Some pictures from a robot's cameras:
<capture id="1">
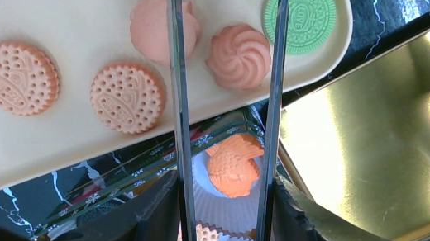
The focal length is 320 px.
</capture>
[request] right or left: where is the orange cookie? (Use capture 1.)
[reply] left
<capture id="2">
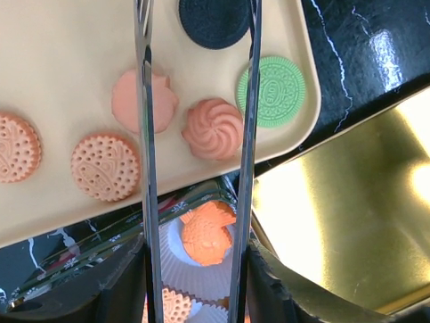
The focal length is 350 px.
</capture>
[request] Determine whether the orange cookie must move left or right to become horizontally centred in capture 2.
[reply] right
